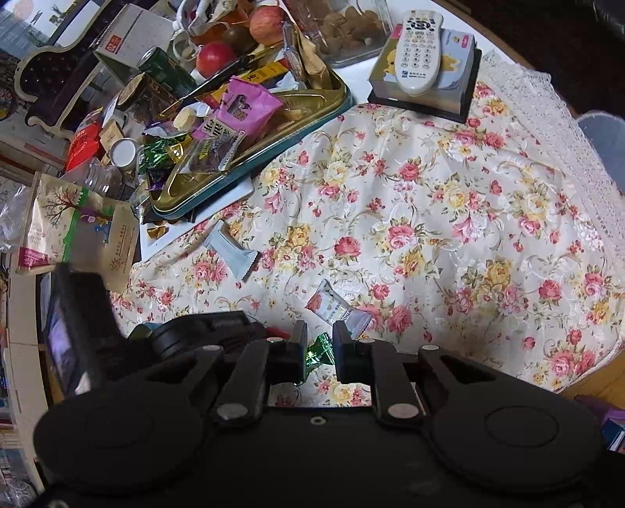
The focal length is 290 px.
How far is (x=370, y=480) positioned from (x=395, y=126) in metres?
0.332

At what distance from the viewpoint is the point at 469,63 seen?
0.852ft

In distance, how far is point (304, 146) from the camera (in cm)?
31.6

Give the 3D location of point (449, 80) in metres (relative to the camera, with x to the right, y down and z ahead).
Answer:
(0.140, -0.190, 0.249)

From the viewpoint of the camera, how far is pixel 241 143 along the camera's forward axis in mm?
318

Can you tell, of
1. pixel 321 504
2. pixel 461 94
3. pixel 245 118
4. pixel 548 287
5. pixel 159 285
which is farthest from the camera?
pixel 159 285

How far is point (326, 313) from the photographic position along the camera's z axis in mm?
285

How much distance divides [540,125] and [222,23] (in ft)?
1.992

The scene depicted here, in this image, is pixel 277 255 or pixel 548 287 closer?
pixel 548 287

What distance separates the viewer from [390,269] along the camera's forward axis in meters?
0.279

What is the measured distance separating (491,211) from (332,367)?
0.730 ft

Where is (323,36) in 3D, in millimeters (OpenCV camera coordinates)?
(6, -320, 334)

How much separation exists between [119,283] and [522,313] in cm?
56.3

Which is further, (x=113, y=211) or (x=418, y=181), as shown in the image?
(x=113, y=211)

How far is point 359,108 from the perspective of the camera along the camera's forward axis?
12.41 inches

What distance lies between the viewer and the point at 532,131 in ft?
0.796

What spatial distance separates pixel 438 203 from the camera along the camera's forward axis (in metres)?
0.275

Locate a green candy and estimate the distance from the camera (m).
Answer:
(318, 350), 0.281 m
